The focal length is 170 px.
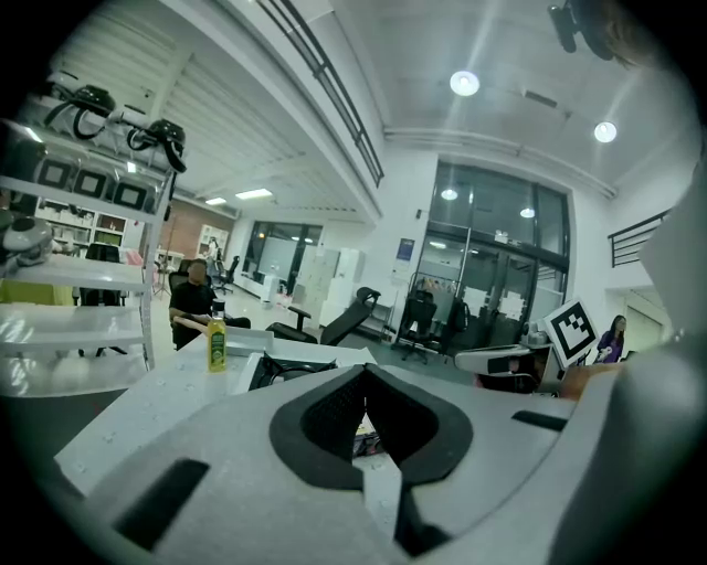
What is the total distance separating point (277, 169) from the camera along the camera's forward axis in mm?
2192

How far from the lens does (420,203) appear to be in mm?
3327

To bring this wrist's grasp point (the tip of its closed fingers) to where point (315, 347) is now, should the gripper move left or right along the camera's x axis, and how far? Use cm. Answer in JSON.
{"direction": "left", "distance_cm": 20.5}

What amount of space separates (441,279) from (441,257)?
491 mm

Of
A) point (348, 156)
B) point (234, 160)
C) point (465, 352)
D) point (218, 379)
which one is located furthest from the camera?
point (234, 160)

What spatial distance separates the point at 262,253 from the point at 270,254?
295 millimetres

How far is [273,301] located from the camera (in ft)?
13.996

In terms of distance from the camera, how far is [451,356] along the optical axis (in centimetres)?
299.0

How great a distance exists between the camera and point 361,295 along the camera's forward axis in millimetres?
1422

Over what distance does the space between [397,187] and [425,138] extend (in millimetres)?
1445

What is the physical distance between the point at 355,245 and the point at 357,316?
2668mm

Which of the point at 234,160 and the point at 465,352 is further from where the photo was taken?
the point at 234,160

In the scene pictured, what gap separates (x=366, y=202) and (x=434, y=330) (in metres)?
2.812

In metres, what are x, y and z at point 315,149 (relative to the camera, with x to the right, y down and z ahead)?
(-0.497, -1.482, 1.521)

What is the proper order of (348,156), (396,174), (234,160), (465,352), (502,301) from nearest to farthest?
(465,352)
(348,156)
(234,160)
(502,301)
(396,174)

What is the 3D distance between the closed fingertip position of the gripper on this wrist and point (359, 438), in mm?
245

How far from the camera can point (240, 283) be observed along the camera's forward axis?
16.258 ft

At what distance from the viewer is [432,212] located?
344.4 centimetres

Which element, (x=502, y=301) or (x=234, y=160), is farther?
(x=502, y=301)

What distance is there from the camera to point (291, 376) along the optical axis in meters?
0.346

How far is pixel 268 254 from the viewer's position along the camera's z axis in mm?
4957

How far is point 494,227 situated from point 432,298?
92.90 inches

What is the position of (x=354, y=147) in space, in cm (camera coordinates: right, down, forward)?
(-8.6, -182.6, 187.1)

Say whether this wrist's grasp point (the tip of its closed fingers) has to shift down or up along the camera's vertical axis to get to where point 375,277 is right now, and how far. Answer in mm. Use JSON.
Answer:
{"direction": "up", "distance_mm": 181}

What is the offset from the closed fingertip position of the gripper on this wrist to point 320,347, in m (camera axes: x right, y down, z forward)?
(-0.183, 0.228, 0.593)

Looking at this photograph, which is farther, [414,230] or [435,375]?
[414,230]

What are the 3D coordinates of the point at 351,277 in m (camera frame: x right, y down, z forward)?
(-0.171, -0.121, 3.306)
